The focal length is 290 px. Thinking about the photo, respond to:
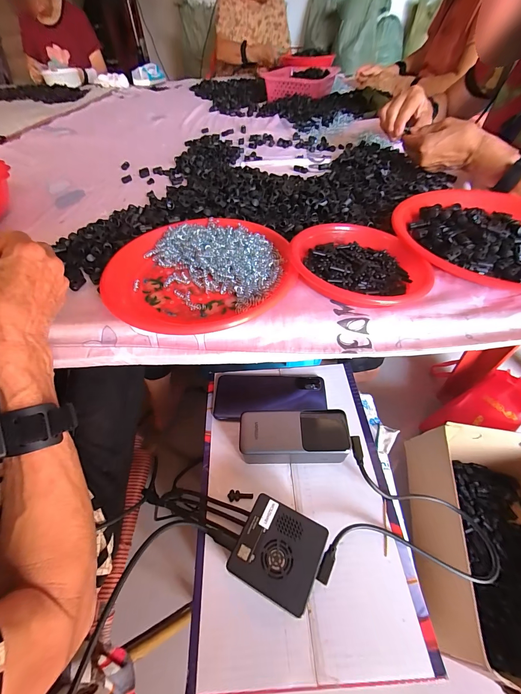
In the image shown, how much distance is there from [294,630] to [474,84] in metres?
1.016

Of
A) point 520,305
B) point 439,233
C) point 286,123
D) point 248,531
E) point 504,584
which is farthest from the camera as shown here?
point 286,123

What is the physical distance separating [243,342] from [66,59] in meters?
2.171

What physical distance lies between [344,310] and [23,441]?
1.023 feet

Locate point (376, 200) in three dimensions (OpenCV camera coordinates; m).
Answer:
(0.187, -0.236, 0.465)

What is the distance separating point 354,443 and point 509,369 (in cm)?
62.3

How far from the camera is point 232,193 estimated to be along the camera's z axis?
0.485 metres

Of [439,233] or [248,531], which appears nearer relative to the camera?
[248,531]

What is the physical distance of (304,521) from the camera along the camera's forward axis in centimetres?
28.9

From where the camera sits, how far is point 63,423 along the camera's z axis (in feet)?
0.814

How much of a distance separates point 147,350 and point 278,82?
1.054 meters

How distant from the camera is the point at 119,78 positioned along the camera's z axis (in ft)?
4.336

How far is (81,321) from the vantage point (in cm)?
32.7

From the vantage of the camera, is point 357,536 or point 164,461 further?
point 164,461

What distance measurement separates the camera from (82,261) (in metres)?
0.384

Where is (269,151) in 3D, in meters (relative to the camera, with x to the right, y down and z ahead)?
(0.022, -0.475, 0.703)

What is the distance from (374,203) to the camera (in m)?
0.457

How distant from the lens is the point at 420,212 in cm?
45.0

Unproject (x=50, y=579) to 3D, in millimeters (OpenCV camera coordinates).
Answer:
(-158, 175, 219)

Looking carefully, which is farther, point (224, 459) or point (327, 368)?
point (327, 368)

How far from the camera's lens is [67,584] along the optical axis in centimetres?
22.4

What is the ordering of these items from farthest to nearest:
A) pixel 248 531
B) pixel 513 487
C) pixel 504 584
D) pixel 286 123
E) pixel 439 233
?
pixel 286 123 > pixel 513 487 > pixel 504 584 > pixel 439 233 > pixel 248 531
